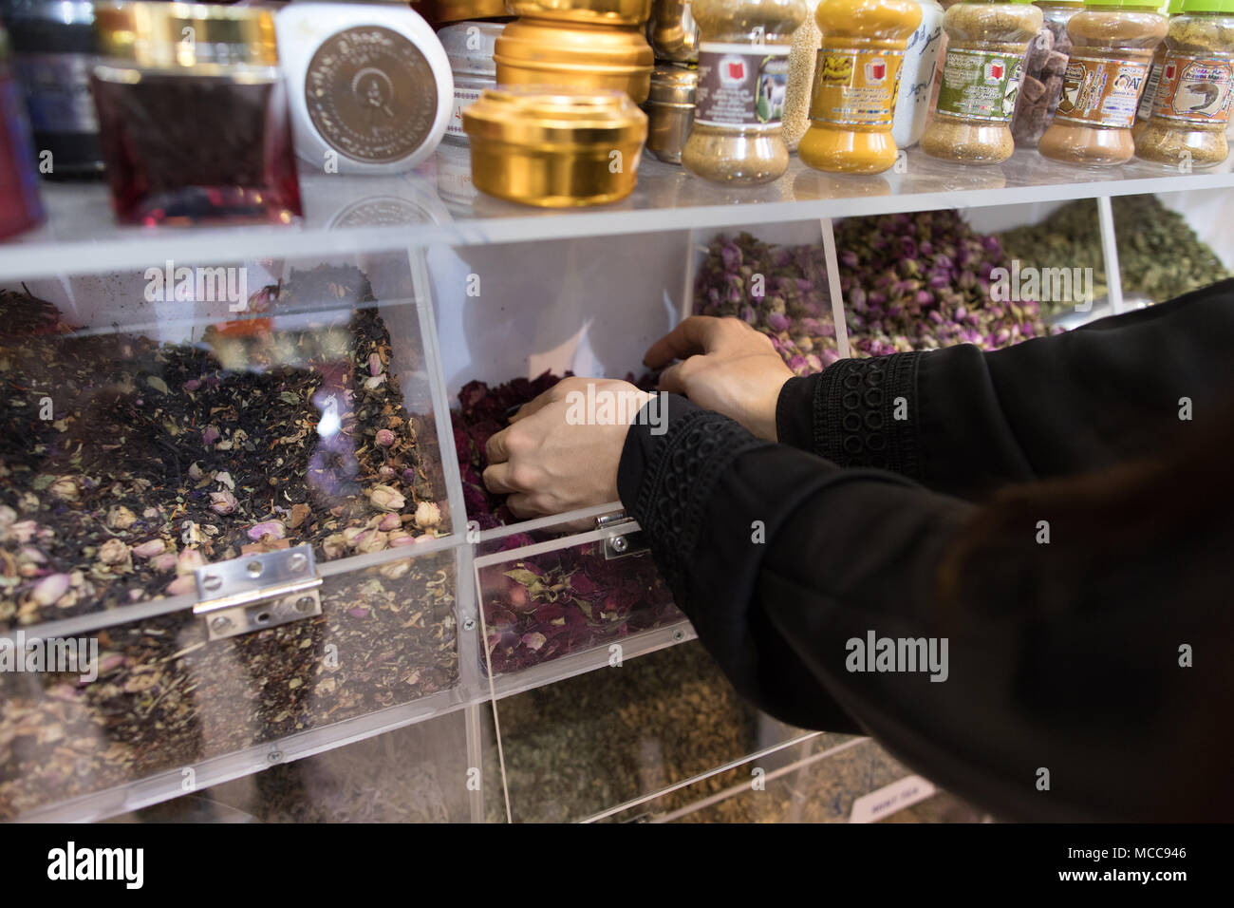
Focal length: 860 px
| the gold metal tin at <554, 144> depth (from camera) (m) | 0.404 |
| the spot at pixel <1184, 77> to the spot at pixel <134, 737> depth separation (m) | 0.159 |
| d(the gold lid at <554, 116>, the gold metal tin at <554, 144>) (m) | 0.012 |
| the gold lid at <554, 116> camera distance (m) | 0.401 |
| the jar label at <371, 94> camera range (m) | 0.426 |
